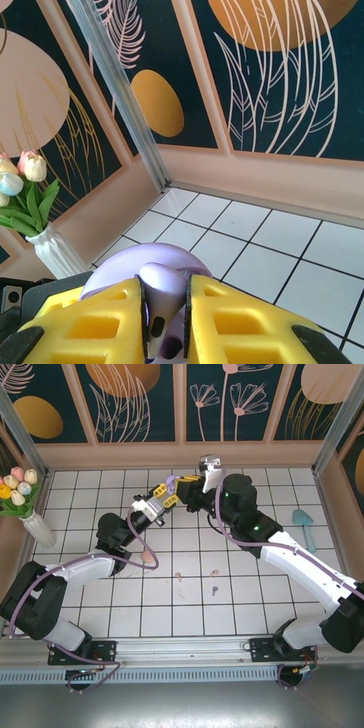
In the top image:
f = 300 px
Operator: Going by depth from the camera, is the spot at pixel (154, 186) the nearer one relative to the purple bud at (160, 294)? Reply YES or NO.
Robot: NO.
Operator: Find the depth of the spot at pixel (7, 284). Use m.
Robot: Estimated at 0.15 m.
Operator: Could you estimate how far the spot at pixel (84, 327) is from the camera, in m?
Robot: The camera is 0.07 m from the spot at pixel (84, 327).
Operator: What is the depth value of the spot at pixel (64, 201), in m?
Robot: I'd say 0.71 m.
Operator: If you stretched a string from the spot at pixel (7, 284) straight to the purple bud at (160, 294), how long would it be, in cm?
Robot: The distance is about 11 cm.
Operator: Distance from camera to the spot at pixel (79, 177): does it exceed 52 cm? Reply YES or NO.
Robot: YES.
